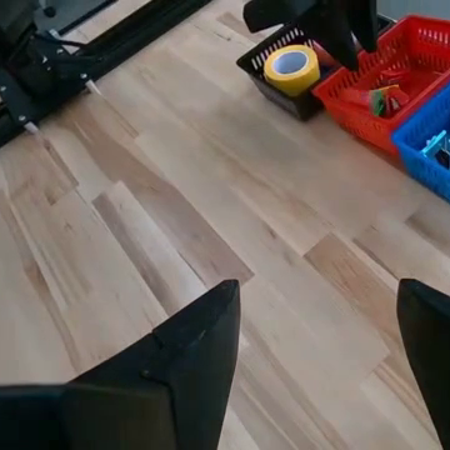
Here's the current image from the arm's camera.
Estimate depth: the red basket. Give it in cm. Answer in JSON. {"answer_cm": 45}
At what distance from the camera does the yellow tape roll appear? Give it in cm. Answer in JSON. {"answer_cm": 47}
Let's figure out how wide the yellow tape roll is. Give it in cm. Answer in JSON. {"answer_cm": 6}
